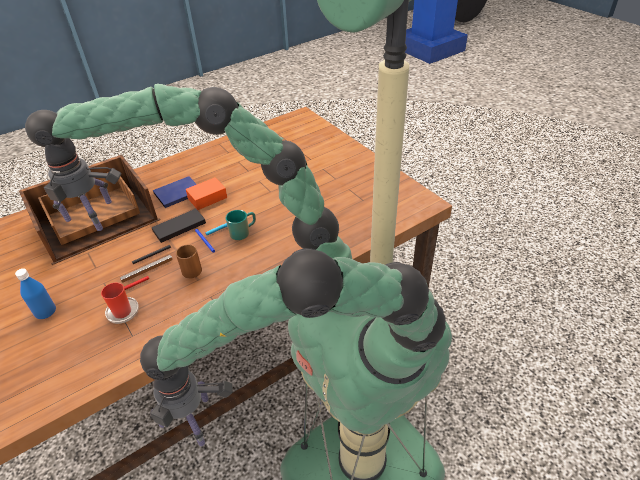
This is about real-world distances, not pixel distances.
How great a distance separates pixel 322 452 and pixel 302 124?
144.2 cm

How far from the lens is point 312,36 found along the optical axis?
5258mm

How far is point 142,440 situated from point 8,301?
0.856 meters

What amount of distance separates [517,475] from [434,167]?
210.6 centimetres

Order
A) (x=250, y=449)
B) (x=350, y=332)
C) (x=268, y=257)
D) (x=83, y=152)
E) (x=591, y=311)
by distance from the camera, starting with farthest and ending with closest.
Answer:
(x=83, y=152) > (x=591, y=311) > (x=250, y=449) > (x=268, y=257) > (x=350, y=332)

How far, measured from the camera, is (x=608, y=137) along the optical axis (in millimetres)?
3738

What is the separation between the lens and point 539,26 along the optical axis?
536.3cm

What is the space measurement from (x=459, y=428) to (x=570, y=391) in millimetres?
546

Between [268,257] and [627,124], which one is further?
[627,124]

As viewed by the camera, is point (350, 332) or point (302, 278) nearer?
point (302, 278)

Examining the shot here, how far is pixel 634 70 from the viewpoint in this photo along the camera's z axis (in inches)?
178.37

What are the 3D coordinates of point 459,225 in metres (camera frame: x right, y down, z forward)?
(0.847, -0.088, 3.073)

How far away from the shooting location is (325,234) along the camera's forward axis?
47.63 inches

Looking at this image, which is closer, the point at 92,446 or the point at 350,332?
the point at 350,332

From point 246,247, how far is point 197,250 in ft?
0.568

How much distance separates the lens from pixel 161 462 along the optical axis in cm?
206.4

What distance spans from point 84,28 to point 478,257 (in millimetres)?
3454

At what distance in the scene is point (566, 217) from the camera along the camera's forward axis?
3096 mm

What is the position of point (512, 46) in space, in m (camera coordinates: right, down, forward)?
(1.903, -1.913, 5.004)

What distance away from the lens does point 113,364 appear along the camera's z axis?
1449mm

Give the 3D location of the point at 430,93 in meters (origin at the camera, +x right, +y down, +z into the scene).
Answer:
(0.946, -1.255, 4.336)

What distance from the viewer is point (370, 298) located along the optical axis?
780 millimetres

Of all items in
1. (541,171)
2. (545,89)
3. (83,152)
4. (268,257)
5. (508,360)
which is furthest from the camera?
(545,89)
